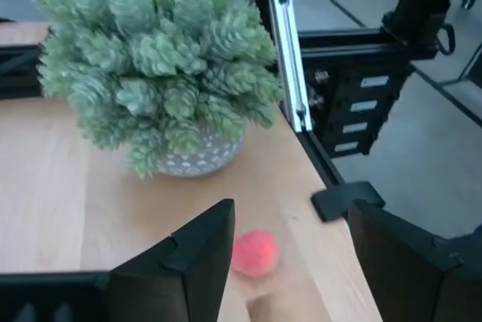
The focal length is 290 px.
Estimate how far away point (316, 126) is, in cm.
45.5
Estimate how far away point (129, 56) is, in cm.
15.3
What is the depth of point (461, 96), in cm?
178.3
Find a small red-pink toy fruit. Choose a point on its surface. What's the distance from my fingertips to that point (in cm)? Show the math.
Where the fingertips would meet: pixel (295, 214), depth ~ 11.0 cm
Small red-pink toy fruit: pixel (254, 252), depth ~ 17.7 cm
Forward = object depth - fingertip depth = 17.7 - 11.0 = 6.7 cm
Right of the fingertips ~ -1.8 cm
Down from the fingertips ~ 3.5 cm
Total distance = sqrt(forward**2 + right**2 + down**2) = sqrt(6.7**2 + (-1.8)**2 + 3.5**2) = 7.8 cm
